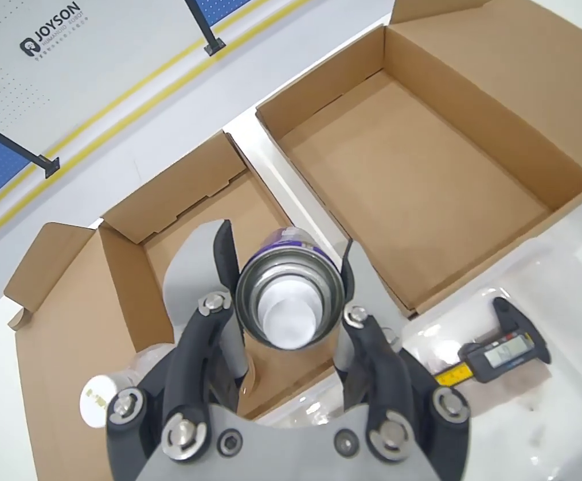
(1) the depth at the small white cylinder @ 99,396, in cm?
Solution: about 15.3 cm
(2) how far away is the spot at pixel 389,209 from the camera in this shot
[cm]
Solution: about 33.9 cm
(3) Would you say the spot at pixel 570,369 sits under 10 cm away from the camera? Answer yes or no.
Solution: no
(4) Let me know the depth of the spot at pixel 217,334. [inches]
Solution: about 3.5 in
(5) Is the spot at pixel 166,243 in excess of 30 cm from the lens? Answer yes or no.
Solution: yes
